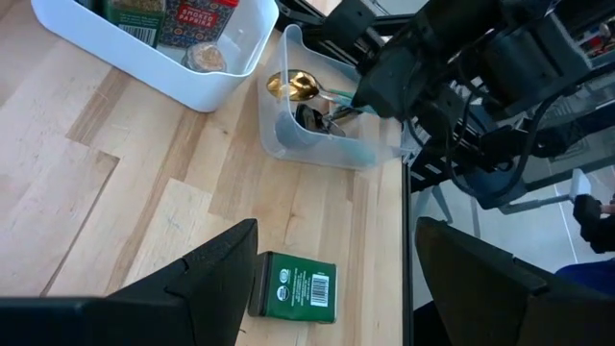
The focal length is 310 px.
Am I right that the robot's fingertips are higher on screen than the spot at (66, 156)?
no

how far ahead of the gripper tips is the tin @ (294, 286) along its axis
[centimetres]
14.3 centimetres

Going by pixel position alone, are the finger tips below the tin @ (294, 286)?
no

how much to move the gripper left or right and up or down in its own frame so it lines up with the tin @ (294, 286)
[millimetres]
left by 25 millimetres and down by 143 millimetres

